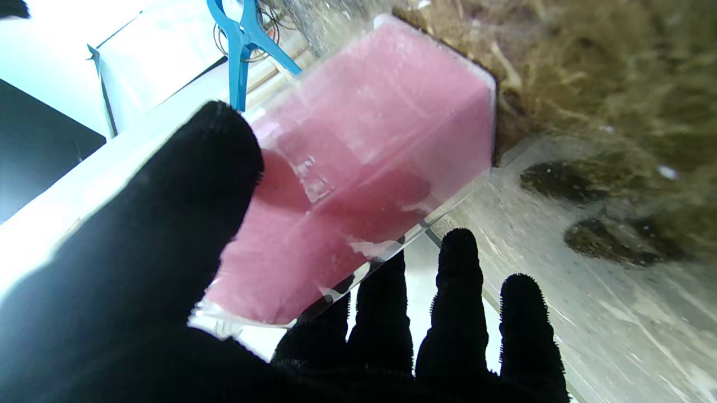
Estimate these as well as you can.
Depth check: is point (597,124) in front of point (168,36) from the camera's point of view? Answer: Yes.
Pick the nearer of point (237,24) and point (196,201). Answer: point (196,201)
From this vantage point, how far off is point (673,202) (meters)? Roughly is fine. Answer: 0.07
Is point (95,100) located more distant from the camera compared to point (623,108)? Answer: Yes.
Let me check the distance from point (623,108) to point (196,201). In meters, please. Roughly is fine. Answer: 0.08
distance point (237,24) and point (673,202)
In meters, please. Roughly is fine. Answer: 0.39
